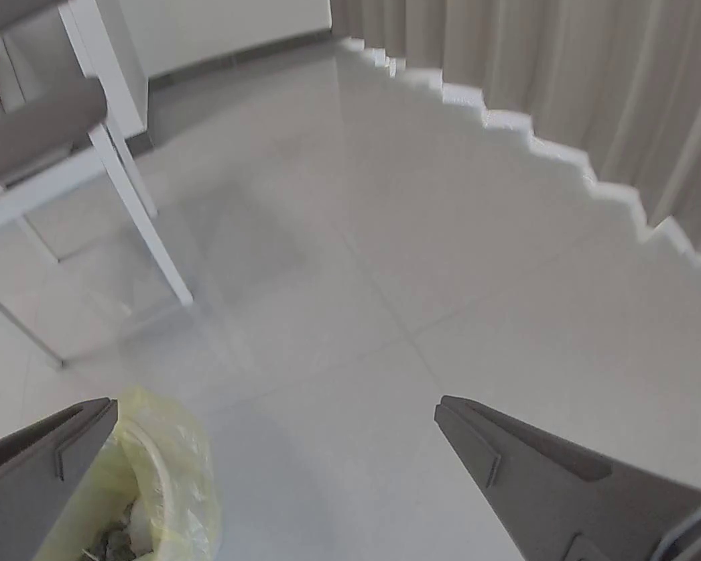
The camera's distance to pixel (33, 95) is greater than its distance to pixel (358, 374) by 11cm.
The camera's distance to pixel (106, 233) is greater than its distance to pixel (495, 268) by 12cm.
The camera's distance to pixel (346, 196) is greater than its distance to pixel (452, 388) by 31cm.
The camera depth at pixel (94, 238) is 83cm.
